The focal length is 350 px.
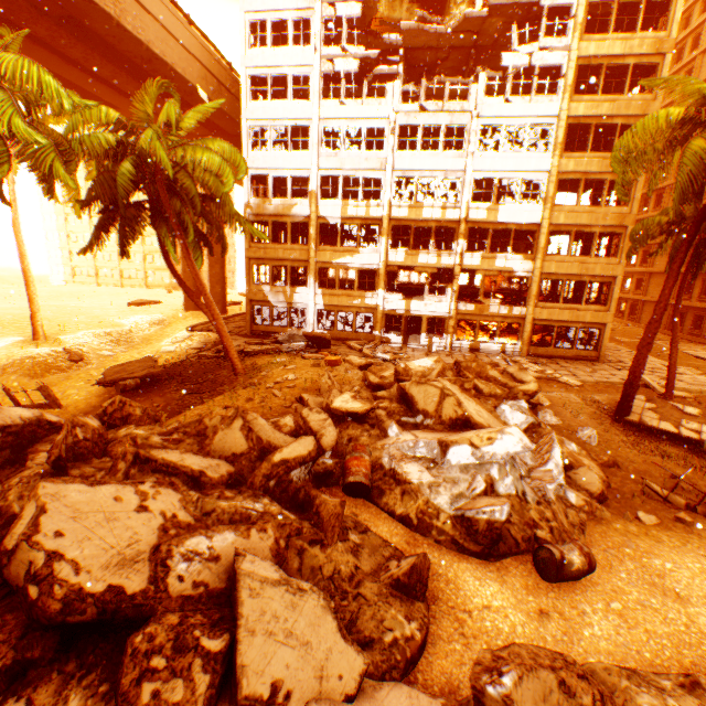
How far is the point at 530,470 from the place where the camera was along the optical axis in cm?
848

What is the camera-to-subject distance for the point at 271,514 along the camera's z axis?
552 centimetres

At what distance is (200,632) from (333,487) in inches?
147

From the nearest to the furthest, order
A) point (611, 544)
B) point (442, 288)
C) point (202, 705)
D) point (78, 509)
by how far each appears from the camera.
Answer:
point (202, 705), point (78, 509), point (611, 544), point (442, 288)

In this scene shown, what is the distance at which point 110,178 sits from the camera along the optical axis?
13.4 metres

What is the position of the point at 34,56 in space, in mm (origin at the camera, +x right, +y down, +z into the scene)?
(-18524, -17240, 20547)

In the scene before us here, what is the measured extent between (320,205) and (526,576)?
2363cm

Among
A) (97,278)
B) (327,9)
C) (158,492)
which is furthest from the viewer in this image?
(97,278)

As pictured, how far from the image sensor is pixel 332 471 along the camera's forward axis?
23.8ft

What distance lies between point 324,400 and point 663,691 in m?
8.25

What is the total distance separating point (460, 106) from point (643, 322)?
34454 millimetres

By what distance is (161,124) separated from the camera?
13.8 m

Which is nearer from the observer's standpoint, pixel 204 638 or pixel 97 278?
pixel 204 638

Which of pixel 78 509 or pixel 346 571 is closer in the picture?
pixel 78 509

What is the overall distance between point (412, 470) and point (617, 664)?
3.75 m

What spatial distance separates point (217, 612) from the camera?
3826 mm

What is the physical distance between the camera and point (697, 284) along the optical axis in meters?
33.2

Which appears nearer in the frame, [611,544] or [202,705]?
[202,705]

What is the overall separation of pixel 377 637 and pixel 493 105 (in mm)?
26338

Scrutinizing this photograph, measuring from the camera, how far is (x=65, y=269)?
66.1m

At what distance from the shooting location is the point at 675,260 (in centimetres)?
1253

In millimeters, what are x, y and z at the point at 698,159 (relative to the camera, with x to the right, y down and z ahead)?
(10317, -5776, 10531)

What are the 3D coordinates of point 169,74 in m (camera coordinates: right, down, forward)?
(-11.32, -17.16, 21.75)
